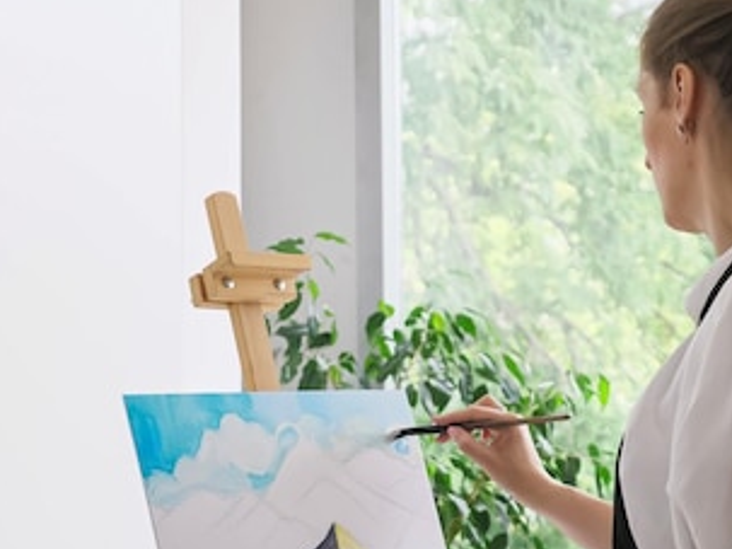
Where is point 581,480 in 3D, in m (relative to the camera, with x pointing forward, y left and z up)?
(3.32, -0.43, -0.42)

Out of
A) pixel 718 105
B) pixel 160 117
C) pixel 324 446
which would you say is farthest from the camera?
pixel 160 117

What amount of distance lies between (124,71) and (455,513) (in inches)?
39.8

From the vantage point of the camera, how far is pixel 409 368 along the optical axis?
3.30 meters

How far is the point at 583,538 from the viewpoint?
202cm

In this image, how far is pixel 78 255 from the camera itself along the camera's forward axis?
2.38 meters

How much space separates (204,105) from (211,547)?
141cm

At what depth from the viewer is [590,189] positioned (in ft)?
11.2

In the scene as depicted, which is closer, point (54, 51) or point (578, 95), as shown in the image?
point (54, 51)

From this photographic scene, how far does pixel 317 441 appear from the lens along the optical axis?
203 cm

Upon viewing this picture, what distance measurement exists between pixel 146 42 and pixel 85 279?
0.44 metres

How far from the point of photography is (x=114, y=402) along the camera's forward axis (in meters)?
2.44

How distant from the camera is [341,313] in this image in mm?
3598

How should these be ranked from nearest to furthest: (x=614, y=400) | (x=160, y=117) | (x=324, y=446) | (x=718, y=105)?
(x=718, y=105) < (x=324, y=446) < (x=160, y=117) < (x=614, y=400)

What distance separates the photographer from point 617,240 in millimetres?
3364

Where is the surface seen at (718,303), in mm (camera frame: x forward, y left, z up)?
(1520, -328, -27)

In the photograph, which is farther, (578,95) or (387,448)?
(578,95)

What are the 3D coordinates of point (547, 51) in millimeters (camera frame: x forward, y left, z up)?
(3466, -380, 466)

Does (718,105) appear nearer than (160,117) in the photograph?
Yes

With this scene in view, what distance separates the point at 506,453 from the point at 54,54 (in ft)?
2.72

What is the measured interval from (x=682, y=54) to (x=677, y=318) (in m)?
1.72

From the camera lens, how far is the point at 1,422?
6.98ft

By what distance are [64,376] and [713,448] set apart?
3.64ft
